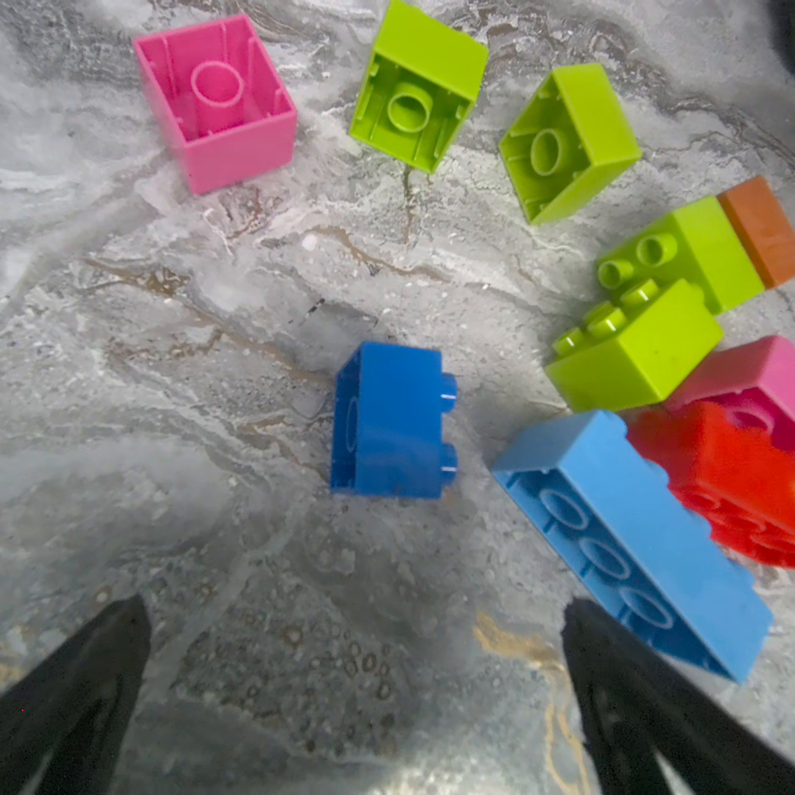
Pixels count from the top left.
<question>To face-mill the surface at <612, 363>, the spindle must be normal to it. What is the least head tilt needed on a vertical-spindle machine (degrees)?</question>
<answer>Roughly 89 deg</answer>
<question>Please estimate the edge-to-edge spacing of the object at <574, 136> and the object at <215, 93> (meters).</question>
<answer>Roughly 0.078 m</answer>
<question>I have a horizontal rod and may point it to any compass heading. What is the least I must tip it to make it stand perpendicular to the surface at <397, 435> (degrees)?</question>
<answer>Roughly 89 deg</answer>
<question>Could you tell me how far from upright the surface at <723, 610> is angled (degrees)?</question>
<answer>Roughly 89 deg</answer>
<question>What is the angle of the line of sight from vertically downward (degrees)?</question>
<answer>Roughly 21 deg</answer>
